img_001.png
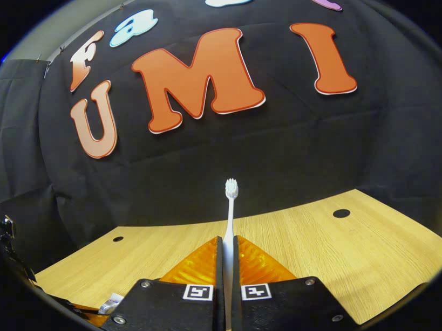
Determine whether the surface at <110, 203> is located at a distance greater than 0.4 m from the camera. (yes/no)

yes

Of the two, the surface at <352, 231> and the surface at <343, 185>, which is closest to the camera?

the surface at <352, 231>

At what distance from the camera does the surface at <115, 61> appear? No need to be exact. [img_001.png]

0.42 m

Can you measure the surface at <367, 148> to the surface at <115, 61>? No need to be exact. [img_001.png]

0.96 m

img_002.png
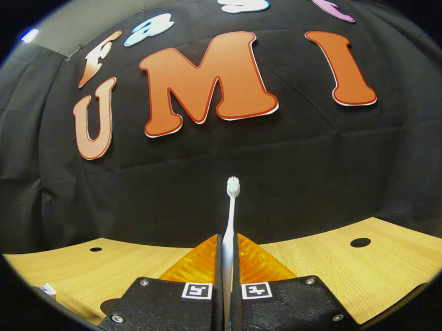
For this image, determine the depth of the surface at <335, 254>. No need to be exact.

0.29 m

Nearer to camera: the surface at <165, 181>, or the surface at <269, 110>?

the surface at <269, 110>

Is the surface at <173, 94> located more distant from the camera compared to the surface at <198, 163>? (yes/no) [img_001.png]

no

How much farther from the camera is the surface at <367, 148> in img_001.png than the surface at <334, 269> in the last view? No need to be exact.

0.21 m

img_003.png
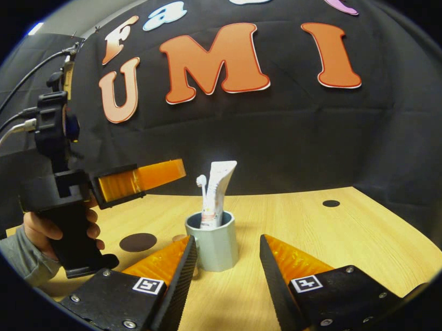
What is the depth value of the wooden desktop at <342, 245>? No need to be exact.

0.23 m

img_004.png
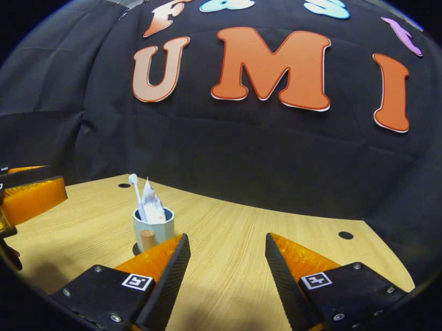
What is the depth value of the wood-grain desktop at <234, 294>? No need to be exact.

0.22 m

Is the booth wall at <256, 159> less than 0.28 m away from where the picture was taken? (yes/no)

no

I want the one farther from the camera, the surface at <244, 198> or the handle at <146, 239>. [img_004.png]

the surface at <244, 198>

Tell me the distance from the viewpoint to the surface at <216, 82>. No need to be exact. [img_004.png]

0.48 m

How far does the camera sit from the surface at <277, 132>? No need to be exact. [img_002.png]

0.40 m

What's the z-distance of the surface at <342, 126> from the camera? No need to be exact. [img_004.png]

0.40 m

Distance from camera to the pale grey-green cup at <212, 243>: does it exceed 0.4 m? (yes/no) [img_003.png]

no

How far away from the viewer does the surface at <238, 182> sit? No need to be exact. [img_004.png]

0.59 m

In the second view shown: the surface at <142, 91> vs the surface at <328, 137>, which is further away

the surface at <142, 91>

